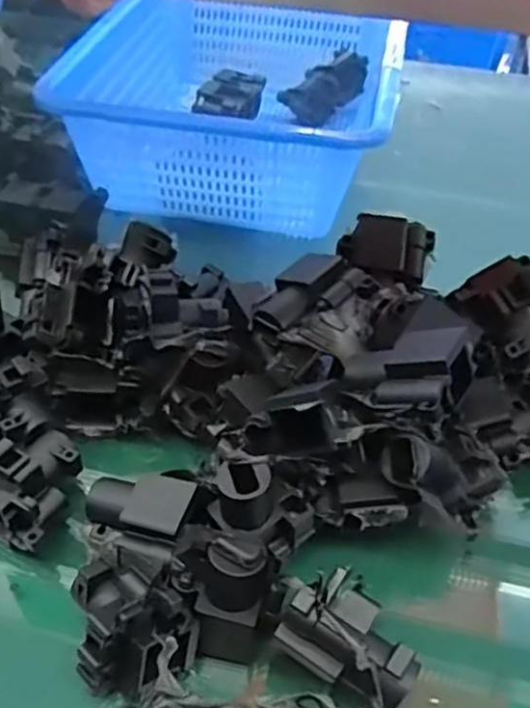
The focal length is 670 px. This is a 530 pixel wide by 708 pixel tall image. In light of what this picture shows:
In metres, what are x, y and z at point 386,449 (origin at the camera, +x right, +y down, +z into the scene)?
(0.069, 0.055, 0.383)

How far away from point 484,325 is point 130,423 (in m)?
0.243

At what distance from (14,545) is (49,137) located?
0.464 meters

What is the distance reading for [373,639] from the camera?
32.4cm

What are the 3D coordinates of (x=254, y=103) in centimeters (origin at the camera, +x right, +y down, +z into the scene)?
(-1.3, -27.5, 82.5)

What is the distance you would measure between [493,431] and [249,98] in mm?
506

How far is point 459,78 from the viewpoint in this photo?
1.001 m

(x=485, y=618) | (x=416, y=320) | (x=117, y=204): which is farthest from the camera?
(x=485, y=618)

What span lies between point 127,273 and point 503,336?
256mm

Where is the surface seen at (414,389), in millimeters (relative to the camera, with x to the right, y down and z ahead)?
(82, 21, 377)

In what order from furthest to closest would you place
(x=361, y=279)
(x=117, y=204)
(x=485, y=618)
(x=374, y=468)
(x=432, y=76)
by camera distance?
1. (x=432, y=76)
2. (x=485, y=618)
3. (x=117, y=204)
4. (x=361, y=279)
5. (x=374, y=468)

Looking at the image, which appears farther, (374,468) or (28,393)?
(28,393)

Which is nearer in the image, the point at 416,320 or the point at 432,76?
the point at 416,320

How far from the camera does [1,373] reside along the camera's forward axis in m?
0.446

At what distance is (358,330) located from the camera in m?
0.455

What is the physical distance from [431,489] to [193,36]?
0.693 metres

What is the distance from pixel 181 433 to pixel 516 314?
0.232 m

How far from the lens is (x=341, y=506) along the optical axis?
38.9 centimetres

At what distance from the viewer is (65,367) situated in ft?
1.518

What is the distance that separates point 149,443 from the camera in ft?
1.532

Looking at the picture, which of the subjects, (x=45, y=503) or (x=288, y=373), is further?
(x=288, y=373)

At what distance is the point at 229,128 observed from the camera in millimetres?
606

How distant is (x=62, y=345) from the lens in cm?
45.1
